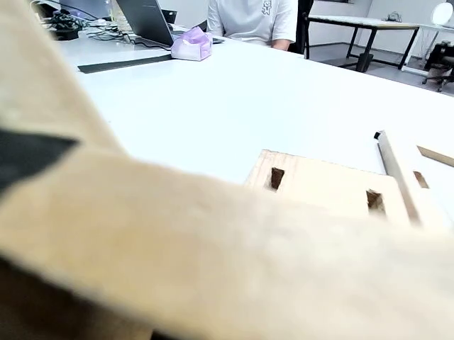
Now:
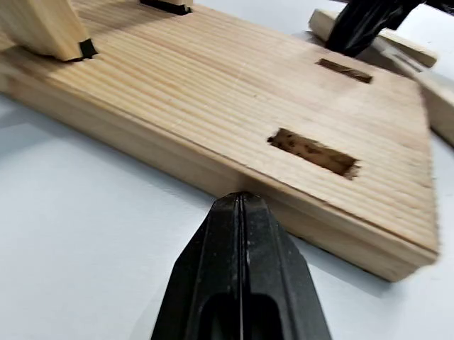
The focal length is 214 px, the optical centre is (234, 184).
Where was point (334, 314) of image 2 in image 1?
out of view
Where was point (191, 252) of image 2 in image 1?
on the gripper
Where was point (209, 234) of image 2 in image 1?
on the gripper
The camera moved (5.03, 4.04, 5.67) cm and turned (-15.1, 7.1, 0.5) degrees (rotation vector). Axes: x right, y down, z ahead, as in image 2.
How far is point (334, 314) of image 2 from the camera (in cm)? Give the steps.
Match in image 1: out of view, so can't triangulate
Estimated depth ≈ 7.7 cm
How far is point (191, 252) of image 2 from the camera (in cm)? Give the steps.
Match in image 1: it moves with the camera, so can't triangulate
Estimated depth ≈ 6.3 cm
